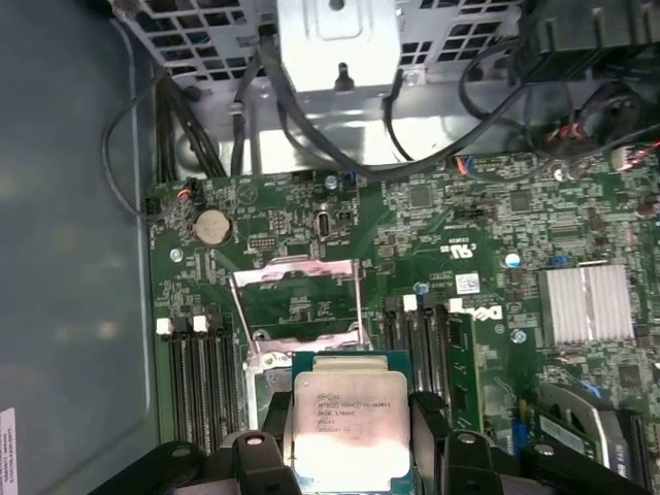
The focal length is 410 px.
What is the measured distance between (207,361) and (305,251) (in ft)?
0.278

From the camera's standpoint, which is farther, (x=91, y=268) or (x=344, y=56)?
(x=91, y=268)

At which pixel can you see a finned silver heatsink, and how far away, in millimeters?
(589, 299), 225 millimeters

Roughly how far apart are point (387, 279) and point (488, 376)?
8.0 centimetres

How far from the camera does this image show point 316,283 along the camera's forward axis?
0.783ft

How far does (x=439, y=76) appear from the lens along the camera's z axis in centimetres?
26.1

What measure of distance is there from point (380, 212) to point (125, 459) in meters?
0.186

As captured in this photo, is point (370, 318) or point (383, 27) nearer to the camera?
point (383, 27)

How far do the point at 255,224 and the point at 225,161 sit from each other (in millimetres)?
51

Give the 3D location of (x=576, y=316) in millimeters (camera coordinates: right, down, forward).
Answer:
(138, 35, 224)

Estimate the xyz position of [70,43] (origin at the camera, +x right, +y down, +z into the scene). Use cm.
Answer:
(-11.8, -9.6, 18.6)

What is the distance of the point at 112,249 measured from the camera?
0.209 m

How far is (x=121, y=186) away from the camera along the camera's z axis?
0.723 ft

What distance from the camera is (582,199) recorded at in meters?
0.239

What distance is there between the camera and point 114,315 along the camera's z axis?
0.205 m

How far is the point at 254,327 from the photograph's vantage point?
23.8 cm

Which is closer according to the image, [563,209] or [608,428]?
[608,428]

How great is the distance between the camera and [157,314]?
0.240 m

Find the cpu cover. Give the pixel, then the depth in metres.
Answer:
[295, 267], 0.232 metres
